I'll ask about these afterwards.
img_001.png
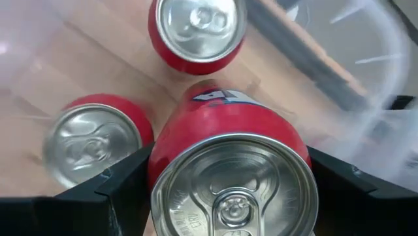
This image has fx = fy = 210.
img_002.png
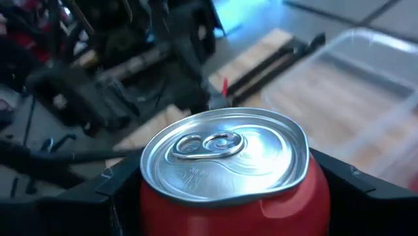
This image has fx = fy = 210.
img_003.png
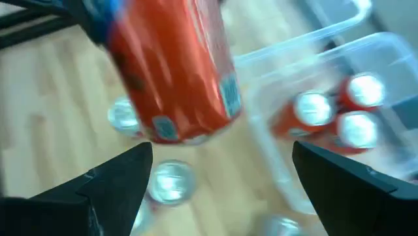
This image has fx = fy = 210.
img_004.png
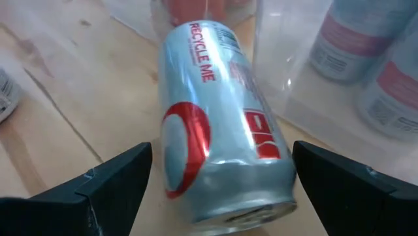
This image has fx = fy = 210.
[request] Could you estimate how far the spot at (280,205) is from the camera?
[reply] 8.3 cm.
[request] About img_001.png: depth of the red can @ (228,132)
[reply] 6.9 cm.
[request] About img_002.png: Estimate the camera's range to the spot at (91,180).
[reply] 6.7 cm.
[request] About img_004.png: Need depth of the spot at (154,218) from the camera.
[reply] 12.8 cm.
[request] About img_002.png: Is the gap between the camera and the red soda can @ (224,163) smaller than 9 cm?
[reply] Yes.
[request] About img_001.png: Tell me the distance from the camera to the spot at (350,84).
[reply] 28.8 cm.
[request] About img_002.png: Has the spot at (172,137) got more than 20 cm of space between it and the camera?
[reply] No.
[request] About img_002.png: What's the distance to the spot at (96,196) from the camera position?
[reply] 5.8 cm.
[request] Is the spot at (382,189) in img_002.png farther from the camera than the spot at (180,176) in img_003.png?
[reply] No.
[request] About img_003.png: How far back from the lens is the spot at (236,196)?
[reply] 39.9 cm.
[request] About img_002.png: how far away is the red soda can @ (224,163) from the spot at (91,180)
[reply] 4.4 cm.
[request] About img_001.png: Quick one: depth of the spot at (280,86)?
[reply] 27.2 cm.
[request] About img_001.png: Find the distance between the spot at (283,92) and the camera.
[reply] 27.3 cm.
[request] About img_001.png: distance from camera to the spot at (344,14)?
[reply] 28.0 cm.
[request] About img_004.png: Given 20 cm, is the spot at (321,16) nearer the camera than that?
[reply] No.
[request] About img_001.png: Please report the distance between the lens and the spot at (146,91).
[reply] 24.3 cm.
